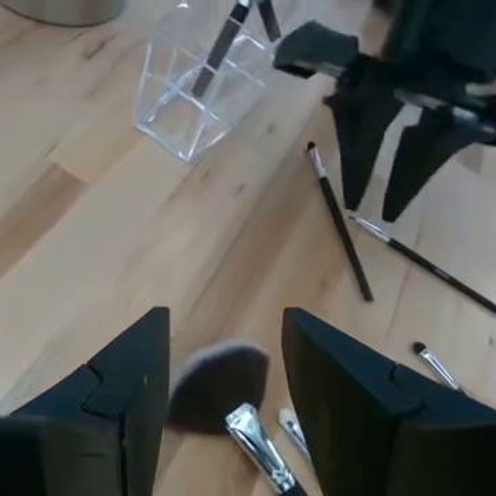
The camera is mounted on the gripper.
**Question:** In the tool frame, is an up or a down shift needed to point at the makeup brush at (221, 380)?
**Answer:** down

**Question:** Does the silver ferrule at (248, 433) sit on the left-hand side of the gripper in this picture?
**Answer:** no

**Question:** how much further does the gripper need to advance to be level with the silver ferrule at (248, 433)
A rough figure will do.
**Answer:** 9 cm

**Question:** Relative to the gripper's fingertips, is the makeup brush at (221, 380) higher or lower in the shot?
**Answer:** lower

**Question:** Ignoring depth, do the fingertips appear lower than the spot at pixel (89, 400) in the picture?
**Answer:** no

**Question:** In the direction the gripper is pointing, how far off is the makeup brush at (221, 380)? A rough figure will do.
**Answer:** 11 cm

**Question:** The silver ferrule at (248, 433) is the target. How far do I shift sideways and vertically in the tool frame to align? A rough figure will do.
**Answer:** 2 cm to the right, then 12 cm down

